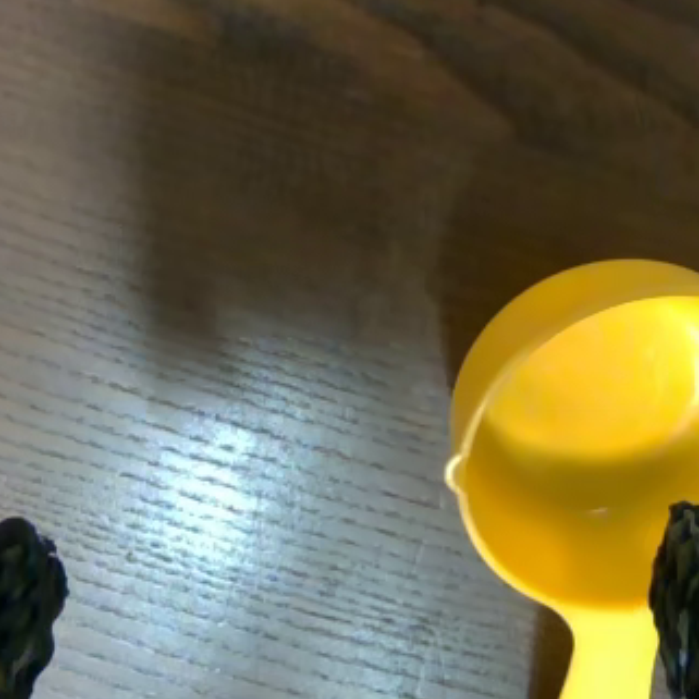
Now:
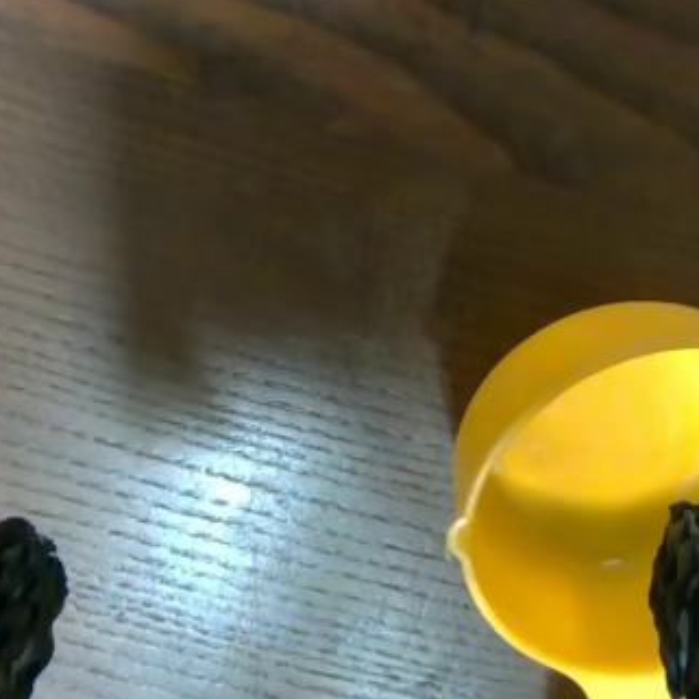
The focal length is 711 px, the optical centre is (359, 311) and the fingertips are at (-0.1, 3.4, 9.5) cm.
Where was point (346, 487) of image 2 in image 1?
[348, 435]
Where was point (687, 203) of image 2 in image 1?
[675, 173]
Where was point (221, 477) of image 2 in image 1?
[229, 424]
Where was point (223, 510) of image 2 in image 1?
[230, 455]
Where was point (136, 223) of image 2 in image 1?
[157, 178]
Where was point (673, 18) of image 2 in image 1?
out of view
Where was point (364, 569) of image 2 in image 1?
[363, 515]
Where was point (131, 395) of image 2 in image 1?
[146, 342]
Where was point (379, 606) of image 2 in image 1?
[376, 551]
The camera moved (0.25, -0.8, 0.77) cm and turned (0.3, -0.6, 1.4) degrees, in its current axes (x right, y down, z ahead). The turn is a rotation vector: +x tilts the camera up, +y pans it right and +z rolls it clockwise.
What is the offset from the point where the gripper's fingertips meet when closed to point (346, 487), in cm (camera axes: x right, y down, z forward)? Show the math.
In image 1: (348, 435)
Lens distortion: small
Without the rotation = (348, 435) rotated by (-0.3, 0.6, -1.4) degrees = (359, 439)
Disparity in y = 439 - 487 = -48 px
Pixels from centre = 439 - 311 = 128 px
Depth = (focal length × move down - pixels from centre × move ahead) / disparity = (711 × (-0.8) - 128 × 0.77) / (-48) = (-568.8 - 98.56) / (-48) = -667.36 / (-48) = 13.9 cm
Right of the camera = (x - centre x) × depth / focal length = (346 - 359) × 13.9 / 711 = -0.3 cm
Down from the camera = (y - centre y) × depth / focal length = (487 - 311) × 13.9 / 711 = 3.4 cm
Offset = (right, down, depth) - fingertips = (-0.3, 3.4, 13.9) - (-0.1, 3.4, 9.5) = (-0.2, 0.0, 4.4) cm
Between the fingers? no
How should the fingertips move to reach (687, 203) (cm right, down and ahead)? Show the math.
In image 1: (675, 173)
Lens distortion: small
Without the rotation = (675, 173) rotated by (-0.3, 0.6, -1.4) degrees = (680, 168)
Disparity in y = 168 - 203 = -35 px
Pixels from centre = 168 - 311 = -143 px
Depth = (focal length × move down - pixels from centre × move ahead) / disparity = (711 × (-0.8) - (-143) × 0.77) / (-35) = (-568.8 - (-110.11)) / (-35) = -458.69 / (-35) = 13.1 cm
Right of the camera = (x - centre x) × depth / focal length = (687 - 359) × 13.1 / 711 = 6.0 cm
Down from the camera = (y - centre y) × depth / focal length = (203 - 311) × 13.1 / 711 = -2.0 cm
Offset = (right, down, depth) - fingertips = (6.0, -2.0, 13.1) - (-0.1, 3.4, 9.5) = (6.1, -5.4, 3.6) cm
Between the fingers? no
